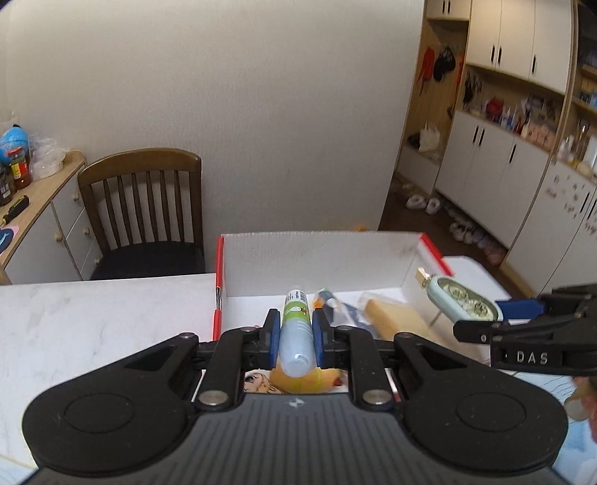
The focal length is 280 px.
Prompt: Looking at this photo, what's the depth of pixel (95, 122)? Measure in cm. Answer in JSON.
Response: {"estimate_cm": 72.1}

Prompt: Quick one: depth of pixel (226, 43)? Measure in cm. Answer in JSON.
Response: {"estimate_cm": 71.7}

Prompt: I need the actual distance from pixel (303, 34) to pixel (381, 285), not the on-screen one. Measure in cm. Answer in JSON.
Response: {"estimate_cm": 87.1}

